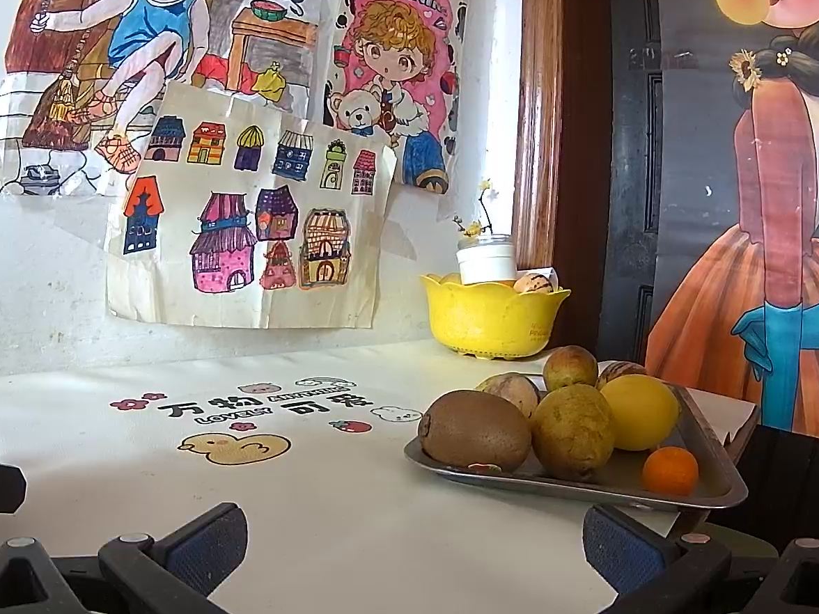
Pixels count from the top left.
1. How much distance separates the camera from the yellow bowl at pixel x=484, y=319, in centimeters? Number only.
64.7
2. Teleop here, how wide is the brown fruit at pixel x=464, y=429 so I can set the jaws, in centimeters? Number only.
4.2
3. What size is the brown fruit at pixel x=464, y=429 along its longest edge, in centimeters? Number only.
6.1
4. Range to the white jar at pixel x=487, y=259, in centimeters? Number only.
66.9
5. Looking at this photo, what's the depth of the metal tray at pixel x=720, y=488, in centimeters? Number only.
25.6
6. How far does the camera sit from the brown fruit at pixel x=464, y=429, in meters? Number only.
0.279
